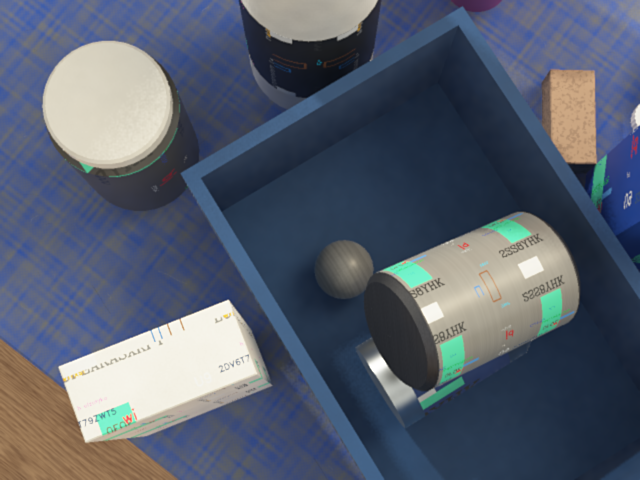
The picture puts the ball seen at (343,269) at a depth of seven hundred twenty-six millimetres.
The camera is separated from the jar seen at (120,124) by six hundred forty-three millimetres.
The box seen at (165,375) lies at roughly five hundred fifty-nine millimetres from the camera.
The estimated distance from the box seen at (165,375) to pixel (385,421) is two hundred thirty-four millimetres.
